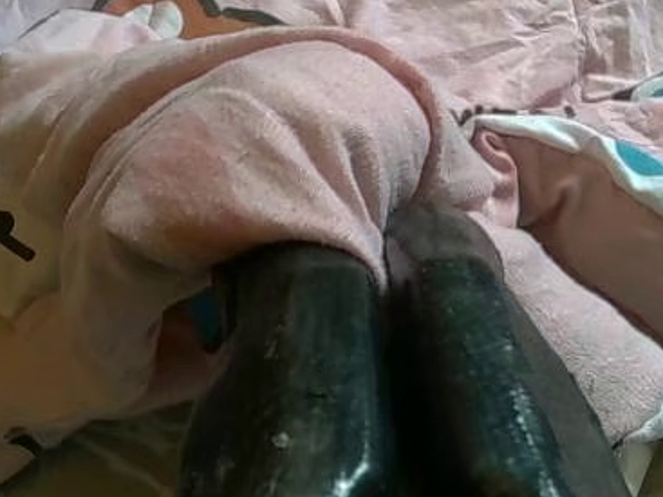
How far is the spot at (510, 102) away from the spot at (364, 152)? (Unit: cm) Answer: 31.8 centimeters.
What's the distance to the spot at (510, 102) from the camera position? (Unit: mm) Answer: 376 millimeters.
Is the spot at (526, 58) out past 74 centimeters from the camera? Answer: No.
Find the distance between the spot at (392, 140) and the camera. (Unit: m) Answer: 0.087 meters.
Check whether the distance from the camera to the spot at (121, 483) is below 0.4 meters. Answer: Yes.
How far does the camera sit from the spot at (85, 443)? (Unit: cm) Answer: 31.9 centimeters.
